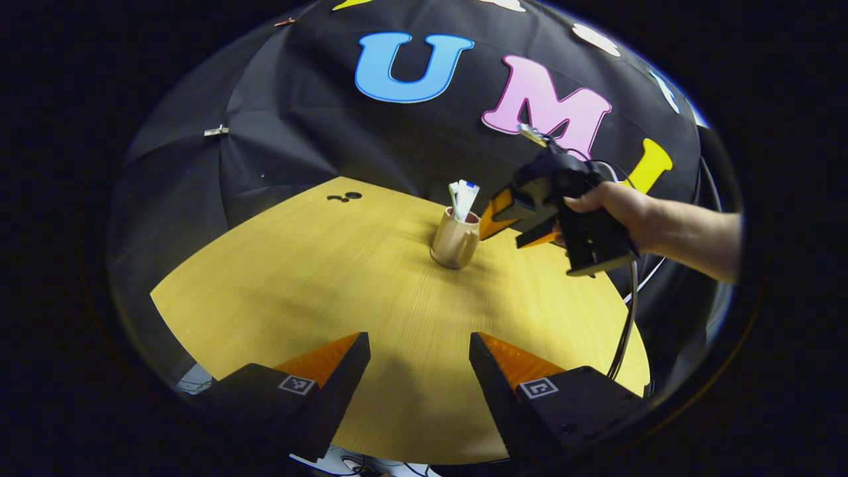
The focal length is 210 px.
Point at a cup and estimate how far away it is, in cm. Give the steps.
Position in the image: (458, 234)
Edge pixels: (436, 231), (476, 246)
Span in pixels = √((476 - 436)² + (246 - 231)²) = 43 px
Real span ≈ 8.6 cm
Distance from the camera = focal length × real span / span in pixels = 210 × 8.6 / 43 = 42.0 cm
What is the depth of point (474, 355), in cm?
13.3
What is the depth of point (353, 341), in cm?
12.8
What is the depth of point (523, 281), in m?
0.44
